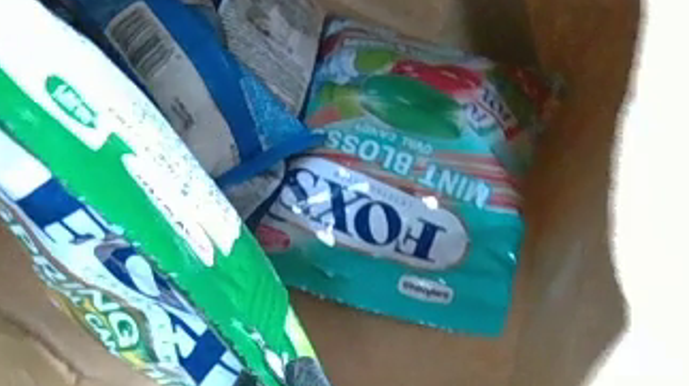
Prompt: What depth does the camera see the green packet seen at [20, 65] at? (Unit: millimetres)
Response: 118

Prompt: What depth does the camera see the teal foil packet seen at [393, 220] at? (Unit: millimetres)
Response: 379

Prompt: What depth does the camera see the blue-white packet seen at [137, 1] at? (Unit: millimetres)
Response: 366

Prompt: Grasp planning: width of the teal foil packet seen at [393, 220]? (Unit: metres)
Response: 0.102

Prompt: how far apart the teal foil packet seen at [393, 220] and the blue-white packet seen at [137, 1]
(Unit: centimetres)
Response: 14.9

